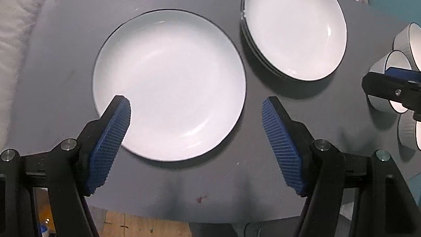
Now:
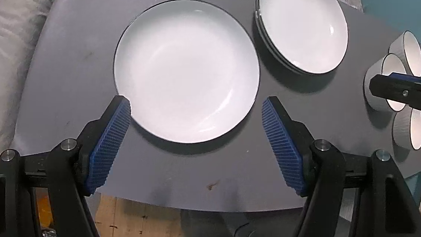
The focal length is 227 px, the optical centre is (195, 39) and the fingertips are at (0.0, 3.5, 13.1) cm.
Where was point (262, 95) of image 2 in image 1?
[257, 100]
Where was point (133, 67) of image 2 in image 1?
[113, 82]
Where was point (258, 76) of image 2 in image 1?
[244, 88]
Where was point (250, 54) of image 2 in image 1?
[235, 65]
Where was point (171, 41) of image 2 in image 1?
[153, 54]
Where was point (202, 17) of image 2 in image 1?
[183, 28]
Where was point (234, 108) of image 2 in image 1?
[220, 123]
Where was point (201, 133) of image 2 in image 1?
[188, 149]
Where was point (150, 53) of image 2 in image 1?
[131, 67]
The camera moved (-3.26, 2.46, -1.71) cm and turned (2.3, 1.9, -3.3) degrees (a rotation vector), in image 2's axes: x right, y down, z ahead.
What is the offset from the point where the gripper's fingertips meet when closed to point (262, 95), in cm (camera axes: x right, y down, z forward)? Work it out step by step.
Same point in image 1: (257, 100)
Lens distortion: too large to triangulate
Depth by eye ≈ 30.1 cm
Right of the camera ≈ 9.5 cm
Down from the camera ≈ 7.8 cm
Offset = (right, down, depth) - fingertips = (9.5, 7.8, 30.1) - (0.0, 3.5, 13.1) = (9.5, 4.3, 17.0) cm
Between the fingers? no
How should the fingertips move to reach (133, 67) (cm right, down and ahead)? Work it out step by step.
Same point in image 1: (113, 82)
Lens distortion: too large to triangulate
Depth by eye ≈ 26.5 cm
Right of the camera ≈ -7.5 cm
Down from the camera ≈ 3.4 cm
Offset = (right, down, depth) - fingertips = (-7.5, 3.4, 26.5) - (0.0, 3.5, 13.1) = (-7.5, -0.1, 13.4) cm
Between the fingers? no
